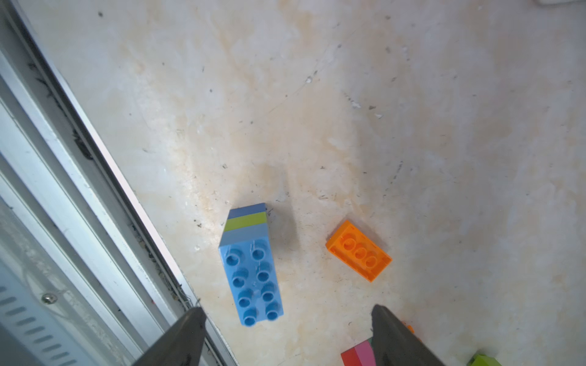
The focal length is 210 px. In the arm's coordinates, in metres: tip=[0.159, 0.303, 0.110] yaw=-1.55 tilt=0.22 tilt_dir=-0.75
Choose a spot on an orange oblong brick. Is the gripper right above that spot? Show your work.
Orange oblong brick: pixel (349, 244)
Going straight down, the gripper lands at: (273, 219)
Offset right in the image ≈ 0.071 m
Offset up in the image ≈ -0.026 m
Image right, in the arm's axes = (cos(yaw), sin(yaw)) = (cos(-1.55), sin(-1.55)) = (0.021, -1.000)
Image up, in the arm's axes = (-sin(yaw), cos(yaw)) = (1.000, 0.021)
Move = offset right × image right + offset up × image up = 0.071 × (0.021, -1.000) + (-0.026) × (1.000, 0.021) = (-0.025, -0.072) m
New position = tip + move = (0.159, 0.303) + (-0.025, -0.072) = (0.134, 0.231) m
Distance to move = √((-0.025)² + (-0.072)²) = 0.076 m
Lined up (within 0.02 m)? 0.076 ≥ 0.02, so no
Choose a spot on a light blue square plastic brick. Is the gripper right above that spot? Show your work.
Light blue square plastic brick: pixel (245, 245)
Going straight down, the gripper lands at: (273, 219)
Offset right in the image ≈ -0.023 m
Offset up in the image ≈ 0.006 m, ignoring height (the point only appears below the landing spot because of the viewpoint)
Image right, in the arm's axes = (cos(yaw), sin(yaw)) = (cos(-1.55), sin(-1.55)) = (0.021, -1.000)
Image up, in the arm's axes = (-sin(yaw), cos(yaw)) = (1.000, 0.021)
Move = offset right × image right + offset up × image up = -0.023 × (0.021, -1.000) + 0.006 × (1.000, 0.021) = (0.006, 0.023) m
New position = tip + move = (0.159, 0.303) + (0.006, 0.023) = (0.165, 0.326) m
Distance to move = √(0.006² + 0.023²) = 0.024 m
Lined up (within 0.02 m)? 0.024 ≥ 0.02, so no
